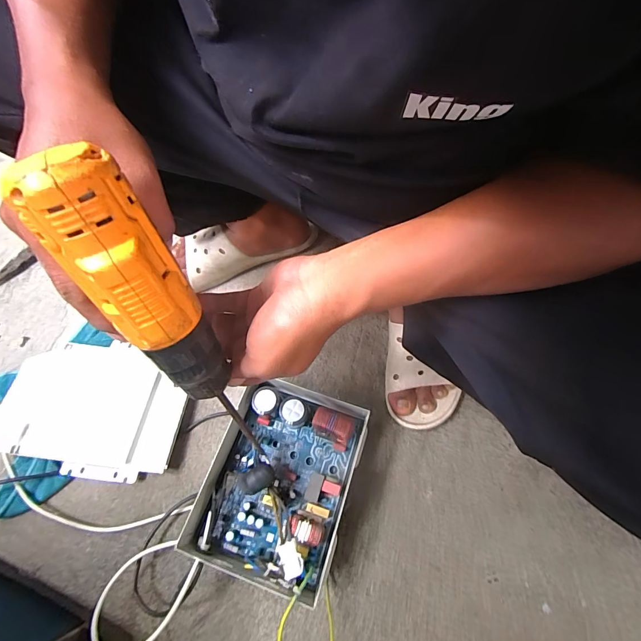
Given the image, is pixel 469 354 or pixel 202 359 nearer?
pixel 202 359

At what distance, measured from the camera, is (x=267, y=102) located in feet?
0.741

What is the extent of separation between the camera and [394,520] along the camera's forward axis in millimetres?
484

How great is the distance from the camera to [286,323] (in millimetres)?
245

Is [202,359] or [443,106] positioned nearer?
[443,106]

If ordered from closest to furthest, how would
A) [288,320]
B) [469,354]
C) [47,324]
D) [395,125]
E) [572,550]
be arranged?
[395,125] < [288,320] < [469,354] < [572,550] < [47,324]

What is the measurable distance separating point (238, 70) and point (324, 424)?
0.359 metres

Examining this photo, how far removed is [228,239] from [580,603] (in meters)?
0.658

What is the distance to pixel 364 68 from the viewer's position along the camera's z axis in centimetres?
17.1

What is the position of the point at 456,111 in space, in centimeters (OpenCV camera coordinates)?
(6.7, -10.4, 17.0)

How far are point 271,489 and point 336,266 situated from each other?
0.296 m

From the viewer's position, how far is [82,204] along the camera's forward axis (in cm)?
16.8

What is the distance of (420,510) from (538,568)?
15.4cm

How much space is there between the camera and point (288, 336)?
9.67 inches

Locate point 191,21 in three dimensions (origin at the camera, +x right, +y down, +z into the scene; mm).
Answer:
(-91, -213, 248)

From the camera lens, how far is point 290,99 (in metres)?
0.216

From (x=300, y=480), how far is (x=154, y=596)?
0.728 ft

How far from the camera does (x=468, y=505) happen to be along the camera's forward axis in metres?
0.488

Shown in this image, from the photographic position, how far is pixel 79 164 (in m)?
0.164

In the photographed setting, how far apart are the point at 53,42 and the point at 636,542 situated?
760 mm

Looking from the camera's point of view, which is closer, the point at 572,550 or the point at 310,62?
the point at 310,62

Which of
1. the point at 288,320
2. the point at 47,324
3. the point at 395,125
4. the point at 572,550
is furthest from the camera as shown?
the point at 47,324

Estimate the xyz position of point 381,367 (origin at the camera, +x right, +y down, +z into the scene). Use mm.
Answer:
(95, 70, 555)
